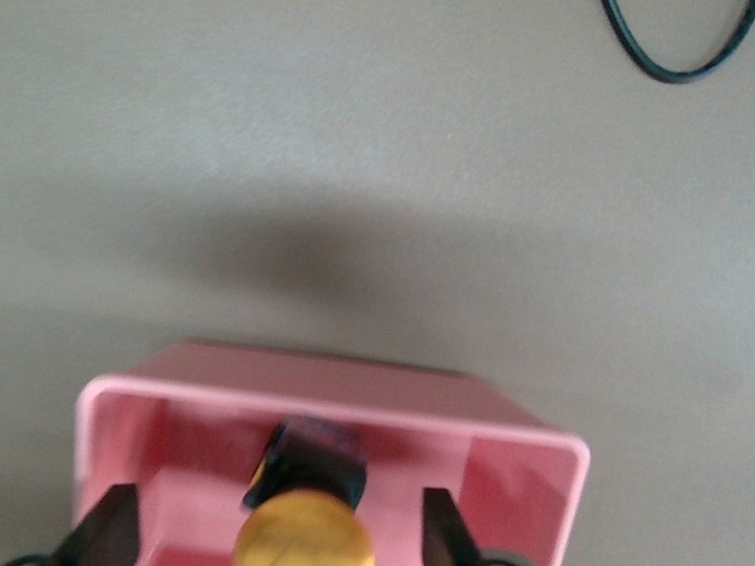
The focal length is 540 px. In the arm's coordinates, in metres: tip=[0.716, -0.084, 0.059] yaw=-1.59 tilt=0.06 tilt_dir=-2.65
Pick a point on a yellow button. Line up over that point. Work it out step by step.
Yellow button: at (304, 551)
Going straight down, the gripper lands at: (285, 506)
Offset right in the image ≈ 0.006 m
Offset up in the image ≈ -0.004 m
Image right, in the arm's axes = (cos(yaw), sin(yaw)) = (cos(-1.59), sin(-1.59)) = (-0.019, -1.000)
Image up, in the arm's axes = (-sin(yaw), cos(yaw)) = (1.000, -0.019)
Move = offset right × image right + offset up × image up = 0.006 × (-0.019, -1.000) + (-0.004) × (1.000, -0.019) = (-0.004, -0.006) m
Target = tip + move = (0.716, -0.084) + (-0.004, -0.006) = (0.712, -0.090) m
Length of the move = √((-0.004)² + (-0.006)²) = 0.007 m
Lined up to begin with (within 0.02 m)? 0.007 < 0.02, so yes
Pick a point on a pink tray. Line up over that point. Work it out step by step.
Pink tray: at (179, 425)
Going straight down, the gripper lands at: (285, 506)
Offset right in the image ≈ -0.045 m
Offset up in the image ≈ 0.001 m
Image right, in the arm's axes = (cos(yaw), sin(yaw)) = (cos(-1.59), sin(-1.59)) = (-0.019, -1.000)
Image up, in the arm's axes = (-sin(yaw), cos(yaw)) = (1.000, -0.019)
Move = offset right × image right + offset up × image up = -0.045 × (-0.019, -1.000) + 0.001 × (1.000, -0.019) = (0.002, 0.045) m
Target = tip + move = (0.716, -0.084) + (0.002, 0.045) = (0.718, -0.039) m
Length of the move = √(0.002² + 0.045²) = 0.045 m
Lined up to begin with (within 0.02 m)? 0.045 ≥ 0.02, so no
